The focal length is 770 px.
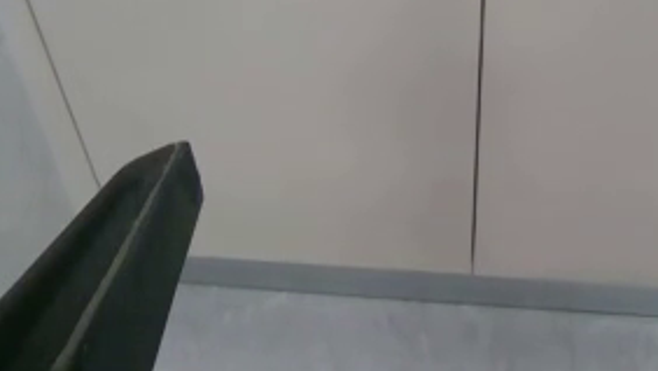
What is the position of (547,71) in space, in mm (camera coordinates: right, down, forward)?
(192, -101, 661)

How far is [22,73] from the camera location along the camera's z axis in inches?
30.75

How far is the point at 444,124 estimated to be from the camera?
0.725m

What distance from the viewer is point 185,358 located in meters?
0.983

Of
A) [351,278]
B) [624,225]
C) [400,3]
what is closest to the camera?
[400,3]

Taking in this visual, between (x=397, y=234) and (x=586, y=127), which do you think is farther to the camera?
(x=397, y=234)

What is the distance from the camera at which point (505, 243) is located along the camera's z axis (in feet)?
2.688

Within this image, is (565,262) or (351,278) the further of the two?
(351,278)

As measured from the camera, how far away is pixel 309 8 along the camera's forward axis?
0.668 m

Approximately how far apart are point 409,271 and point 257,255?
0.623 ft

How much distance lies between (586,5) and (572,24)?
0.020 m

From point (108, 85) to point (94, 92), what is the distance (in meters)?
0.020

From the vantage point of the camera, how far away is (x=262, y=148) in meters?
0.785

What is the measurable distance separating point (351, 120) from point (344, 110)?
0.47 inches

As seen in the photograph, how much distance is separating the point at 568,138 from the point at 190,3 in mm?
363

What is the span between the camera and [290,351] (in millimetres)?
972

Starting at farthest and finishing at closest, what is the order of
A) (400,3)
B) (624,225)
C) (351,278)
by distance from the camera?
(351,278)
(624,225)
(400,3)

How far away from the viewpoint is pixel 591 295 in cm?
93.4

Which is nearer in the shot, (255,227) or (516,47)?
(516,47)

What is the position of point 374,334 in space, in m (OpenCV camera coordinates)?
(0.058, 0.189, 0.971)

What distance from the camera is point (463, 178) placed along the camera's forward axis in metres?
0.765

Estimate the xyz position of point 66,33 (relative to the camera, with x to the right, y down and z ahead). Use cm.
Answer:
(-23.8, -13.9, 73.9)

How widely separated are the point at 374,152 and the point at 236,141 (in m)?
0.139
